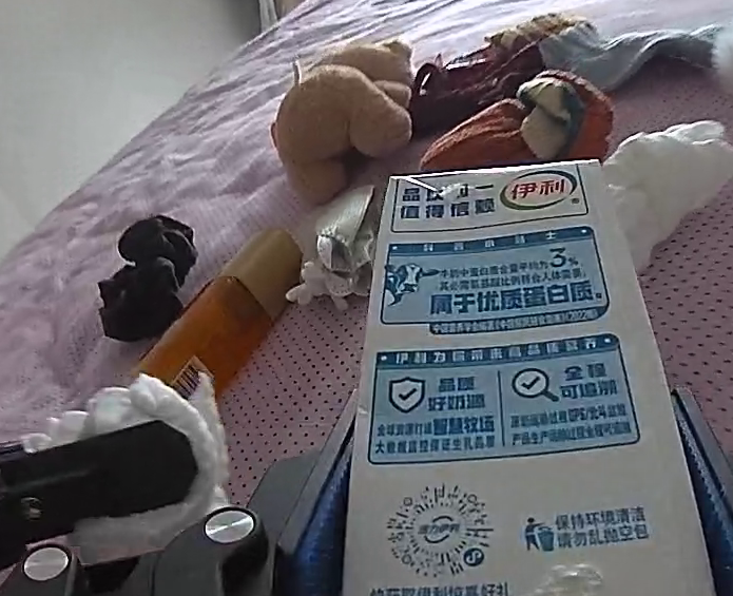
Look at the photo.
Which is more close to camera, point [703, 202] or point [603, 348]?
I'd say point [603, 348].
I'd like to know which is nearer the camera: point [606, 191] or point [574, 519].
Point [574, 519] is in front.
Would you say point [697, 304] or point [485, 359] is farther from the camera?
Point [697, 304] sits farther back.
